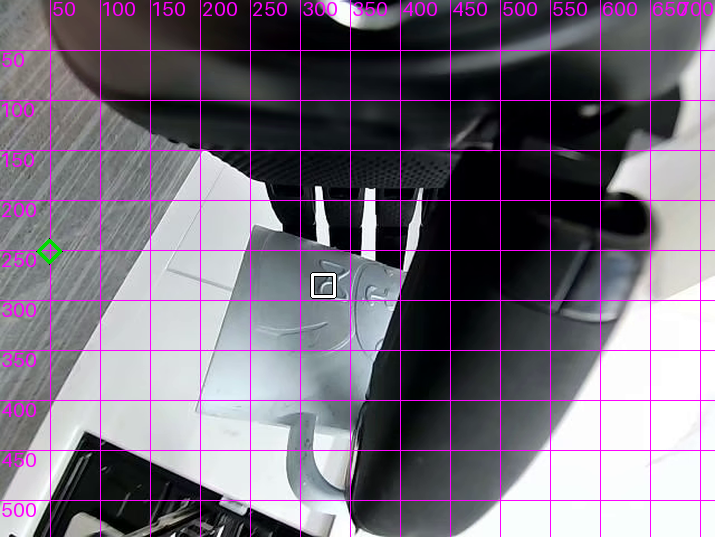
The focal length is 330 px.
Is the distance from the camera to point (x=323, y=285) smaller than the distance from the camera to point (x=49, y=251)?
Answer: yes
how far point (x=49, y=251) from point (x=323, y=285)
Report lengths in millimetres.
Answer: I get 856 mm.
